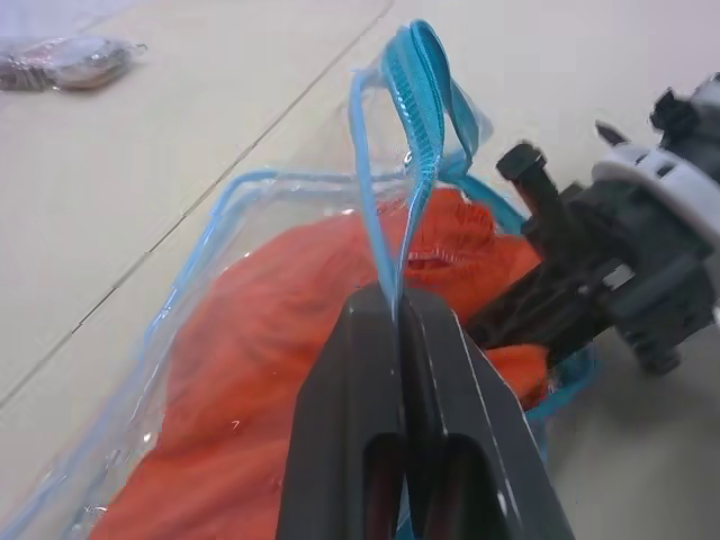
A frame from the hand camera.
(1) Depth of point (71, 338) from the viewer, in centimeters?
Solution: 26.3 cm
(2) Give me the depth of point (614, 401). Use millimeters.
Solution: 179 mm
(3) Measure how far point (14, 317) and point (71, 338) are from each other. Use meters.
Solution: 0.059 m
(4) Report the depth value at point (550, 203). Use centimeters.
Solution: 16.1 cm
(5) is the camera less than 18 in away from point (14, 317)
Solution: yep
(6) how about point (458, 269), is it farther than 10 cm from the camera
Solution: yep
